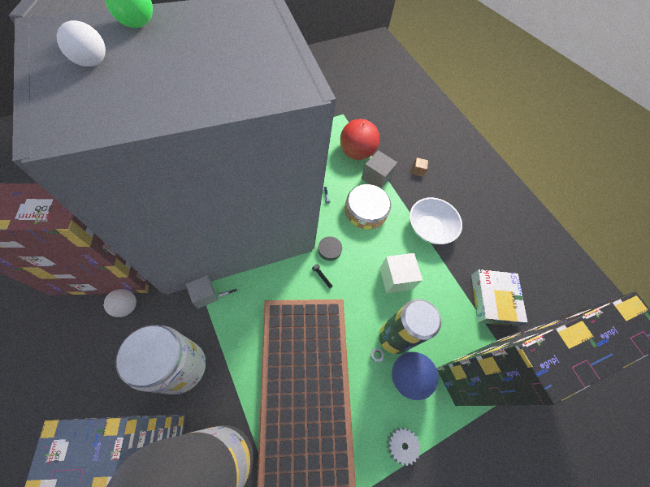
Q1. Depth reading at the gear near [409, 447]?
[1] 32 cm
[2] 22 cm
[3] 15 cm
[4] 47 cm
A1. 4

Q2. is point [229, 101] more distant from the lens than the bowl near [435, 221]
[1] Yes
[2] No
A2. 2

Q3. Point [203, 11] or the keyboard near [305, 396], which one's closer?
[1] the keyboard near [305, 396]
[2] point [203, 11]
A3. 2

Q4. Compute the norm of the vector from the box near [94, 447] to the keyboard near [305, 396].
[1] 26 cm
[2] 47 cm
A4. 1

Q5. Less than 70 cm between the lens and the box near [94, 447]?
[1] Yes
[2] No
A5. 1

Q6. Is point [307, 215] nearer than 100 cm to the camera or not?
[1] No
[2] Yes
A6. 2

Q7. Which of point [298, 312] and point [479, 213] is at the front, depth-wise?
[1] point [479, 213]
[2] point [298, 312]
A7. 2

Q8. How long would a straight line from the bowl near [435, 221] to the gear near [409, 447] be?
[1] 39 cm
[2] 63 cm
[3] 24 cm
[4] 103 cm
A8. 1

